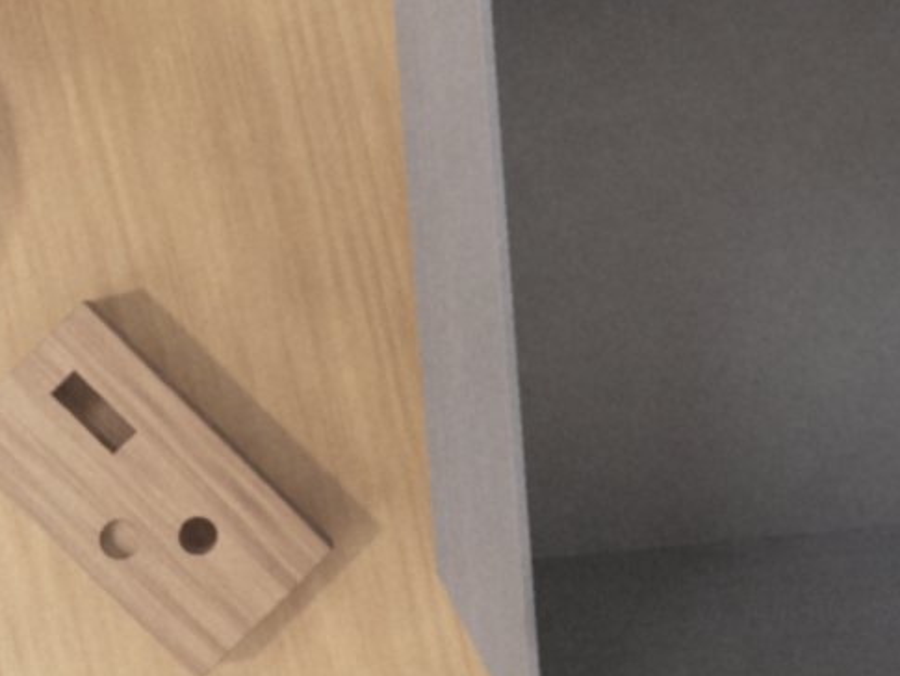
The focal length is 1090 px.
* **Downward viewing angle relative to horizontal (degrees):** 82
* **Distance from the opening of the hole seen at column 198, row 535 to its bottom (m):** 0.01
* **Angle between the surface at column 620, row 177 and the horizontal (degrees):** 0
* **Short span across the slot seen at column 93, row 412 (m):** 0.01
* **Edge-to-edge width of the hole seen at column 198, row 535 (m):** 0.01
